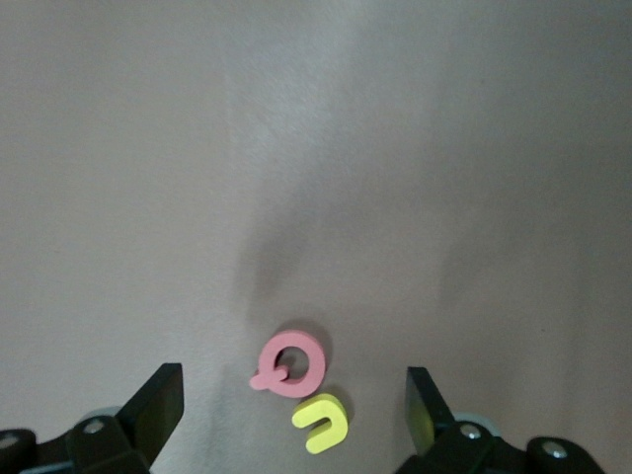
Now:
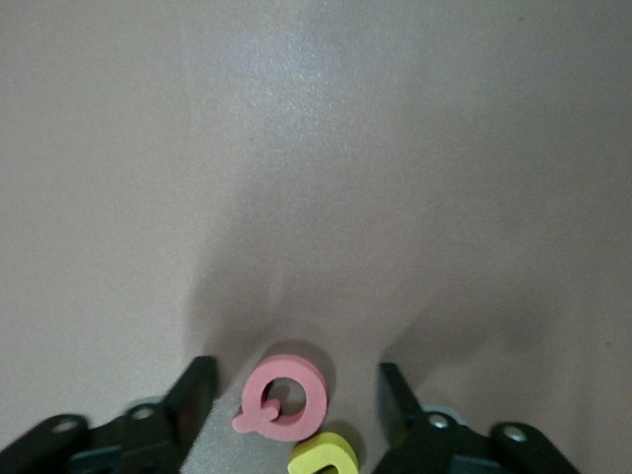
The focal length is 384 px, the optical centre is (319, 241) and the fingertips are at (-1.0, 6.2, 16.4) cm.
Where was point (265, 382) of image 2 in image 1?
[278, 349]
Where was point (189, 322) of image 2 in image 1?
[218, 301]
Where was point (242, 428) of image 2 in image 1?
[258, 386]
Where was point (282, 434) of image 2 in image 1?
[289, 391]
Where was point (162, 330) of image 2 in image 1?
[196, 308]
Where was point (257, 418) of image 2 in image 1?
[270, 378]
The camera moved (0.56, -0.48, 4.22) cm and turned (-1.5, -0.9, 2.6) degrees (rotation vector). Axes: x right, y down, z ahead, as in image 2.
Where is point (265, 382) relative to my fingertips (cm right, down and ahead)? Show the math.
In image 1: (278, 349)
Lens distortion: small
Corrected for the turn = (278, 349) rotated by (1.5, 0.9, -2.6) degrees = (289, 340)
Disparity in y = 340 - 382 = -42 px
Pixels from centre = 340 - 241 = 99 px
Depth = (focal length · move down - pixels from centre · move ahead) / disparity = (384 · (-0.48) - 99 · 4.22) / (-42) = (-184.32 - 417.78) / (-42) = -602.1 / (-42) = 14.3 cm
Right of the camera = (x - centre x) · depth / focal length = (265 - 319) · 14.3 / 384 = -2.0 cm
Down from the camera = (y - centre y) · depth / focal length = (382 - 241) · 14.3 / 384 = 5.3 cm
Offset = (right, down, depth) - fingertips = (-2.0, 5.3, 14.3) - (-1.0, 6.2, 16.4) = (-1.0, -0.9, -2.1) cm
Between the fingers? maybe
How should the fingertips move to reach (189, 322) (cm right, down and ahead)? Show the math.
In image 1: (218, 301)
Lens distortion: small
Corrected for the turn = (218, 301) rotated by (1.5, 0.9, -2.6) degrees = (227, 295)
Disparity in x = 227 - 189 = 38 px
Pixels from centre = 227 - 319 = -92 px
Depth = (focal length · move right - pixels from centre · move ahead) / disparity = (384 · 0.56 - (-92) · 4.22) / 38 = (215.04 - (-388.24)) / 38 = 603.28 / 38 = 15.9 cm
Right of the camera = (x - centre x) · depth / focal length = (189 - 319) · 15.9 / 384 = -5.4 cm
Down from the camera = (y - centre y) · depth / focal length = (322 - 241) · 15.9 / 384 = 3.4 cm
Offset = (right, down, depth) - fingertips = (-5.4, 3.4, 15.9) - (-1.0, 6.2, 16.4) = (-4.4, -2.8, -0.5) cm
Between the fingers? no
